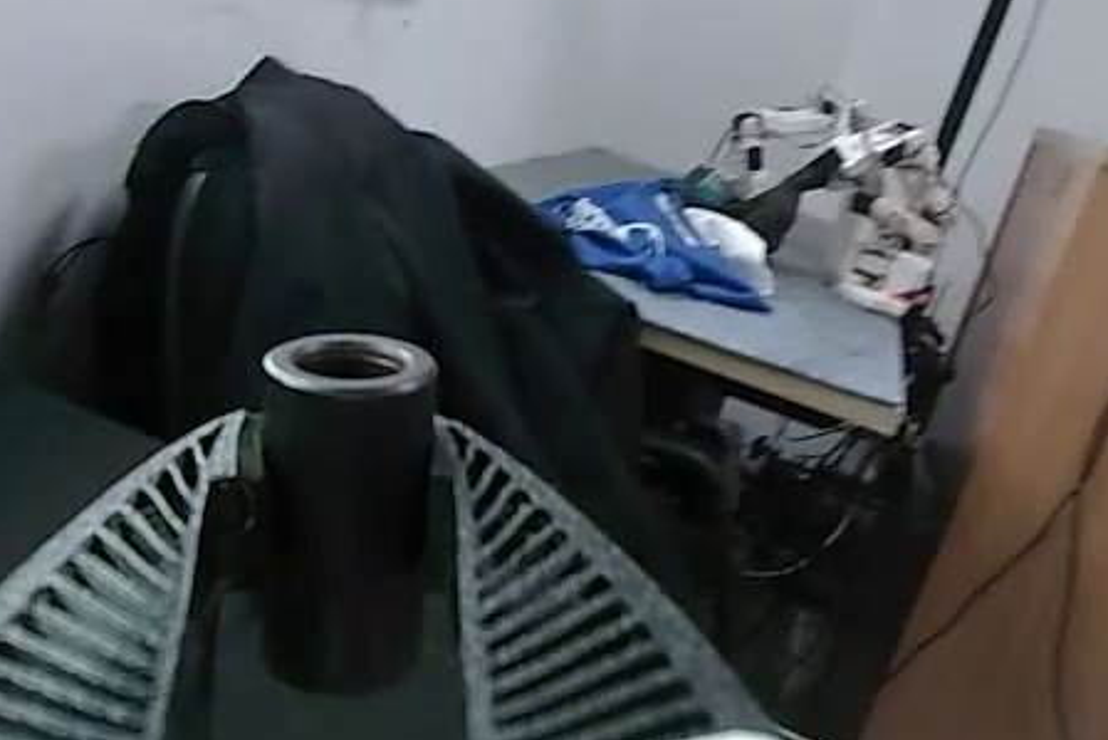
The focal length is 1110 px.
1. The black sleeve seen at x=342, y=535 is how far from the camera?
Depth: 12.8 centimetres.
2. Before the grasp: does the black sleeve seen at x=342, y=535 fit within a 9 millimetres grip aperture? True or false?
false
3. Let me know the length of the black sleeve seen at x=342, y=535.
About 4.3 centimetres, I think.
